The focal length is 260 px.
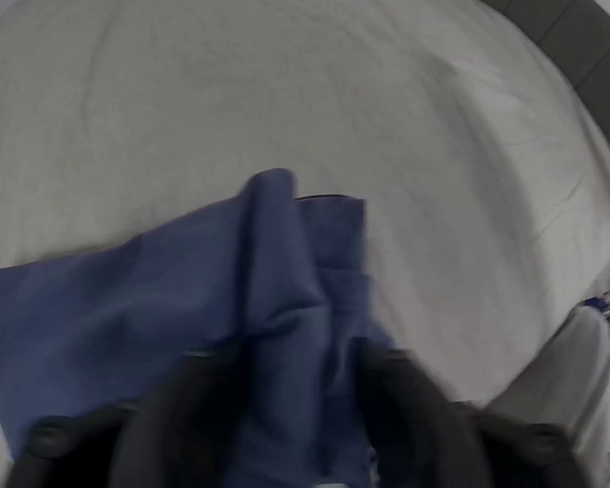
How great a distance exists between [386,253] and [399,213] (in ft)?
0.111

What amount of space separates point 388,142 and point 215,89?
5.94 inches

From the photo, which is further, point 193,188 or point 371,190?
point 371,190

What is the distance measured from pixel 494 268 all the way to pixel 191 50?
1.136 feet

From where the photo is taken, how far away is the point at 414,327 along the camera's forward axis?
0.165 metres

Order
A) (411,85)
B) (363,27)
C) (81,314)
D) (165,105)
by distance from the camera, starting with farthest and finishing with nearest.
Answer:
(363,27) → (411,85) → (165,105) → (81,314)

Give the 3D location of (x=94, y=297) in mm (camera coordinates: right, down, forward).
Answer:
(-118, 33, 117)

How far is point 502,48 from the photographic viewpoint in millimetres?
351

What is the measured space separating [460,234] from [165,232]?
8.35 inches

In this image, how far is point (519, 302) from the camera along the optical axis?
19.0 centimetres

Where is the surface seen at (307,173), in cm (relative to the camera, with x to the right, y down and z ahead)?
(0.2, -4.8, 17.8)

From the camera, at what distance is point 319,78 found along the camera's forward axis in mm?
210

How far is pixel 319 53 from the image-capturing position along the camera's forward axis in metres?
0.222

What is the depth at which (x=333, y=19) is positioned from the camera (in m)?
0.251

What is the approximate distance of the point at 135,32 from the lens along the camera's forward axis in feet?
0.633

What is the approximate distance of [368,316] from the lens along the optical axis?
0.152 metres

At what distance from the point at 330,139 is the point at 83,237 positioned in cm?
19.0

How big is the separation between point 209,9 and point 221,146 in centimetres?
23.0

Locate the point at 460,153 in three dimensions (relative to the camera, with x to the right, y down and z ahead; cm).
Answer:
(15.2, -8.5, 21.9)

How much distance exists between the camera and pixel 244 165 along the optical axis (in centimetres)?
17.0

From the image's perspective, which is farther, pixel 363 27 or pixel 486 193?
pixel 363 27

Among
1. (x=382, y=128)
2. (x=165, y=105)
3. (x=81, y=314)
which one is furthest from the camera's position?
(x=382, y=128)
